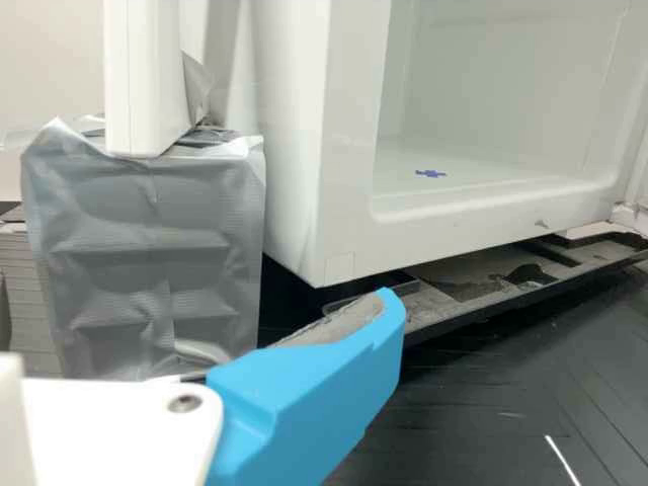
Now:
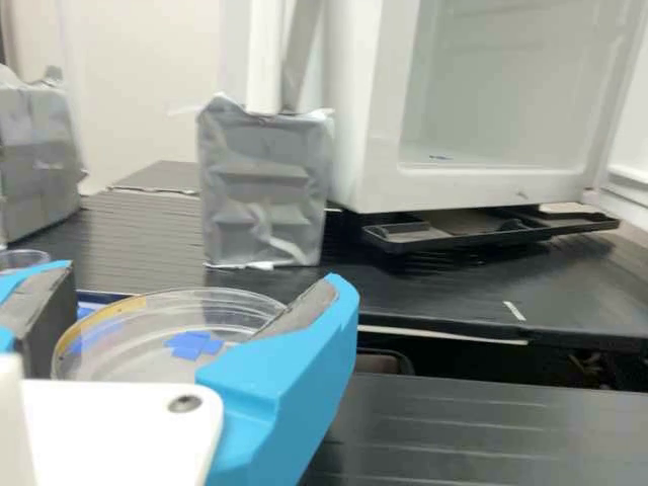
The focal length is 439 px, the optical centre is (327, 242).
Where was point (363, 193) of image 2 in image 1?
[321, 257]
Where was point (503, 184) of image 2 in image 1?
[518, 214]
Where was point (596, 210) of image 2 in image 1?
[629, 230]
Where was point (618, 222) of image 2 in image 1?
out of view
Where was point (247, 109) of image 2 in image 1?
[107, 149]
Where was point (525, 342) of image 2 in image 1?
out of view
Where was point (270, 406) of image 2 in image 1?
moved
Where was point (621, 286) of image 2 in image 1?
out of view
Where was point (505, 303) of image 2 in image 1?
[548, 438]
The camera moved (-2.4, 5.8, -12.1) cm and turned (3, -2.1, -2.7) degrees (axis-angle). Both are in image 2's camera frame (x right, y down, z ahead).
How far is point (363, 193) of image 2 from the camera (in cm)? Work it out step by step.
In image 1: (321, 257)
Lens distortion: small
Corrected for the turn = (321, 257) rotated by (-3, 2.1, 2.7) degrees = (336, 280)
Disparity in y = 280 - 193 = 87 px
Pixels from centre = 280 - 242 = 38 px
Depth = (focal length * move down - pixels from centre * move ahead) / disparity = (439 * 5.8 - 38 * (-12.1)) / 87 = (2546.2 - (-459.8)) / 87 = 3006 / 87 = 34.6 cm
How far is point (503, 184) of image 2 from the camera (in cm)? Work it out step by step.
In image 1: (518, 214)
Lens distortion: small
Corrected for the turn = (518, 214) rotated by (-3, 2.1, 2.7) degrees = (538, 246)
Disparity in y = 246 - 184 = 62 px
Pixels from centre = 246 - 242 = 4 px
Depth = (focal length * move down - pixels from centre * move ahead) / disparity = (439 * 5.8 - 4 * (-12.1)) / 62 = (2546.2 - (-48.4)) / 62 = 2594.6 / 62 = 41.8 cm
